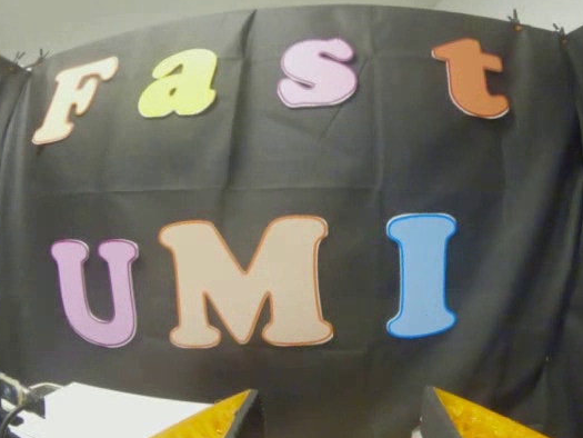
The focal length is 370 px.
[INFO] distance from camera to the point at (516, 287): 67.5 centimeters
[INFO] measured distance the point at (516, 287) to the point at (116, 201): 96.4 centimeters
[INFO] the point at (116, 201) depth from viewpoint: 78.5 centimeters
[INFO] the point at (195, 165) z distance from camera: 78.5 centimeters
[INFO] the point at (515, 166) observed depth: 72.5 centimeters
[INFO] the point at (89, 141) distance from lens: 82.4 centimeters
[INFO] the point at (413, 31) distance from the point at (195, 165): 69.2 centimeters
